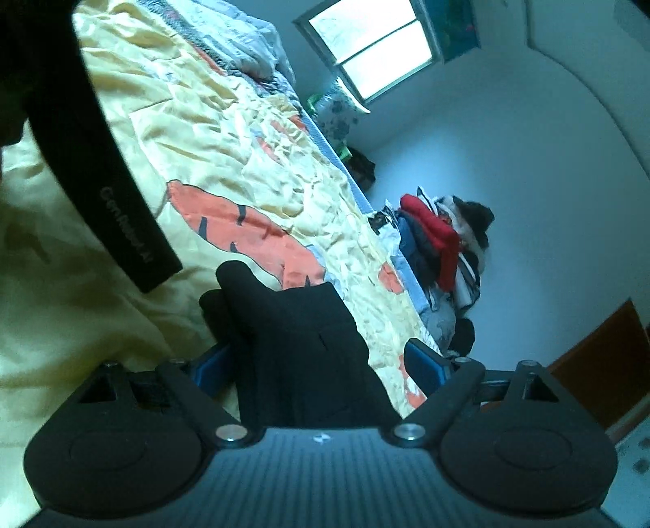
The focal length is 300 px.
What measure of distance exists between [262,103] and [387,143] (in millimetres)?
2611

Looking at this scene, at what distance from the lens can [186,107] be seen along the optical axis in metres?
0.288

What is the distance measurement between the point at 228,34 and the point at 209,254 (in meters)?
1.035

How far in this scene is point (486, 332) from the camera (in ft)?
7.213

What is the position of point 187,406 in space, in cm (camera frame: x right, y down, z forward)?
(-3.3, 3.3, 6.4)

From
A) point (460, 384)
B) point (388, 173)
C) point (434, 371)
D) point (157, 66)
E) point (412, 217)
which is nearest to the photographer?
point (460, 384)

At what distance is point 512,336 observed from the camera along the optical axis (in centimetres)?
209.0

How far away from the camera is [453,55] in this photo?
88.76 inches

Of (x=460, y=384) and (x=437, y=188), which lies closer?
(x=460, y=384)

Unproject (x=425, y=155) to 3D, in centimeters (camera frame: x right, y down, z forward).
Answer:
(101.2, -115.6, 271.1)

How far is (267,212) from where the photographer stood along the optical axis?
33.7 cm

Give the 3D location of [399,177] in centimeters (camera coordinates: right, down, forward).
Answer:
(75.1, -93.0, 280.2)

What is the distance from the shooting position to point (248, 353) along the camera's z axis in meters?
0.137

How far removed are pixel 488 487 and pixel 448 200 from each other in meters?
2.446

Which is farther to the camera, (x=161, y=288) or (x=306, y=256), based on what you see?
(x=306, y=256)

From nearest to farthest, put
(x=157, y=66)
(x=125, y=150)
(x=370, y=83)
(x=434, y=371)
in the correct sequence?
(x=434, y=371)
(x=125, y=150)
(x=157, y=66)
(x=370, y=83)

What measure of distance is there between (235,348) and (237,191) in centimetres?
19.5

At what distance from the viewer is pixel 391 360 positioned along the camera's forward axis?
0.378 metres

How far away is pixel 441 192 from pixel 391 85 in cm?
114.1

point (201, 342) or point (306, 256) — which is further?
point (306, 256)

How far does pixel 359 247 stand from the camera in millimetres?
589

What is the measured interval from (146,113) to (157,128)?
2.3 centimetres

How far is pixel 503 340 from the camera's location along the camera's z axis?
2120 mm
